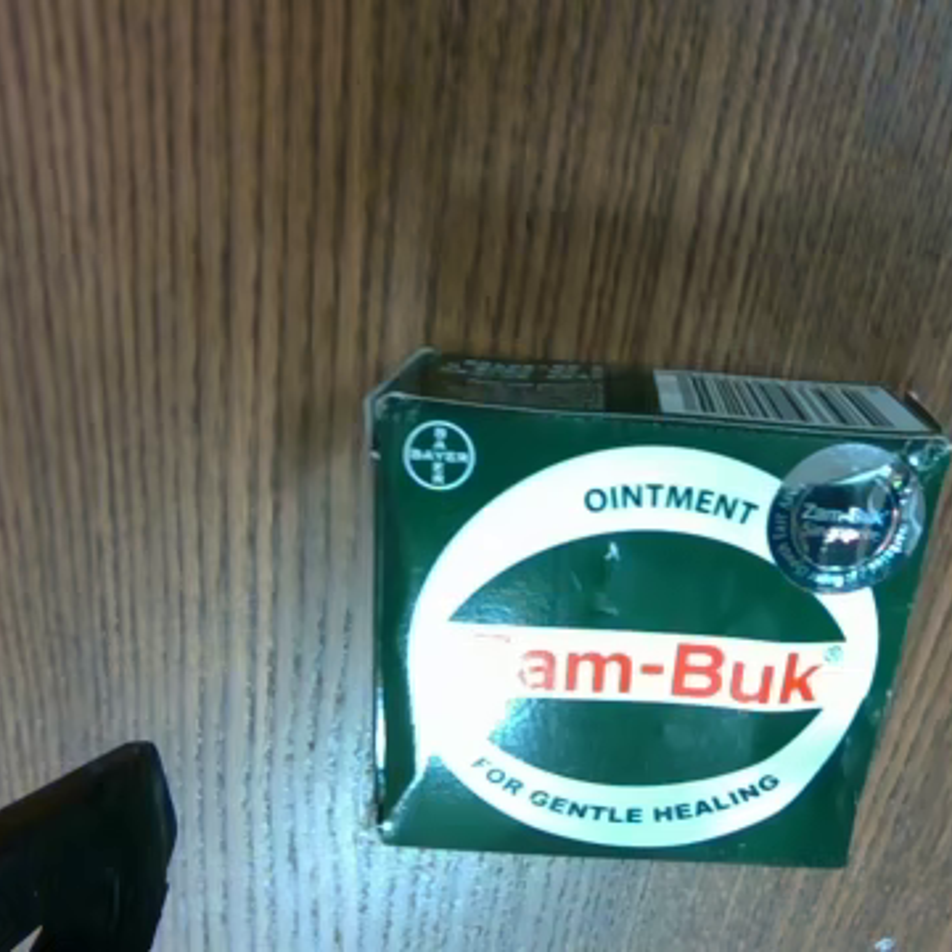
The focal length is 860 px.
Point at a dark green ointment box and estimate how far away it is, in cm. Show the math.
Pixel: (654, 524)
Endpoints: (376, 595), (903, 634)
Apparent span = √((903 - 376)² + (634 - 595)²) = 528 px
Real span ≈ 6.3 cm
Depth = focal length · real span / apparent span = 860 · 6.3 / 528 = 10.3 cm
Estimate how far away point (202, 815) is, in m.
0.147
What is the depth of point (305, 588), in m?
0.131
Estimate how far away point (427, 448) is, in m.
0.094
